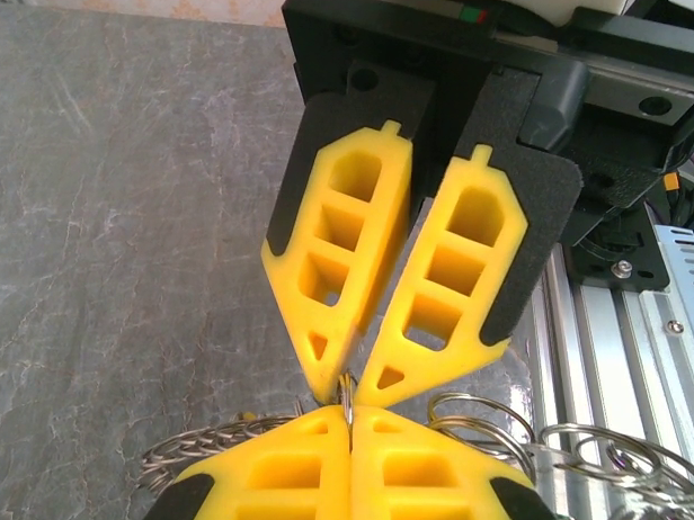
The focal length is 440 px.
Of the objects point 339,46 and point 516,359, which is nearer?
point 339,46

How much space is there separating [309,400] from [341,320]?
0.193 meters

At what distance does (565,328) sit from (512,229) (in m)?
0.255

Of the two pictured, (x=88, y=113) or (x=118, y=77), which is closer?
(x=88, y=113)

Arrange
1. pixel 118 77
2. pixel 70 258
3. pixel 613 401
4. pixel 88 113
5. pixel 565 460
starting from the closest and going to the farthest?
pixel 565 460, pixel 613 401, pixel 70 258, pixel 88 113, pixel 118 77

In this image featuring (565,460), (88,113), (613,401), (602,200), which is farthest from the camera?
(88,113)

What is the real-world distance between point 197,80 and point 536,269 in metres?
0.496

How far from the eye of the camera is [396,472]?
0.072 metres

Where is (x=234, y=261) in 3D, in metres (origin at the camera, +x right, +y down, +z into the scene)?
(-0.086, 0.001, 0.338)

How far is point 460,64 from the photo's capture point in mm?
97

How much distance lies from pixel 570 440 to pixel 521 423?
0.098 feet

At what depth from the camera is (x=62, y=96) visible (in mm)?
472

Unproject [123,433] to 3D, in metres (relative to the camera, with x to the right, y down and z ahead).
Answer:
(-0.132, 0.103, 0.259)

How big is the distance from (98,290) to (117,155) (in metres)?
0.156

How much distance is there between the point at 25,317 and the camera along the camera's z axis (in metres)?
0.306

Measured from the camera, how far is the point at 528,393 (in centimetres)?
27.8

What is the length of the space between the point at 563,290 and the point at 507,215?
272 millimetres

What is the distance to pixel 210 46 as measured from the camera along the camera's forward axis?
1.767ft

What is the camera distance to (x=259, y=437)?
76 millimetres

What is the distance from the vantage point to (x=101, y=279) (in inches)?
12.84

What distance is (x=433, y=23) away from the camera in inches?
3.83

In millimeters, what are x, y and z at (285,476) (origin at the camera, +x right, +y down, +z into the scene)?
(-10, 36, 73)

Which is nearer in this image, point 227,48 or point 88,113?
point 88,113
